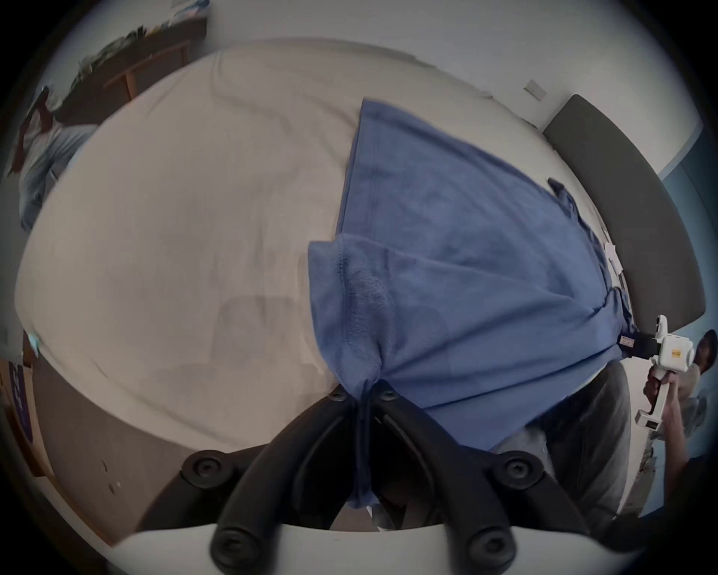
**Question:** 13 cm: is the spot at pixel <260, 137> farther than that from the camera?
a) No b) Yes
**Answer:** b)

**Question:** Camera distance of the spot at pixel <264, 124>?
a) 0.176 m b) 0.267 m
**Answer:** a)

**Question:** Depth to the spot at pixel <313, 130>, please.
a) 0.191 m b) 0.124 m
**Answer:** a)

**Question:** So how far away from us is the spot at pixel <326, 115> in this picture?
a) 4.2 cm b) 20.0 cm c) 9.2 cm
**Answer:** b)

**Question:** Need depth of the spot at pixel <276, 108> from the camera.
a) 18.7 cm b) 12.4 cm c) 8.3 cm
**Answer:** a)

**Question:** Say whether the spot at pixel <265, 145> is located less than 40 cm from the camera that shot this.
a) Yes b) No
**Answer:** a)

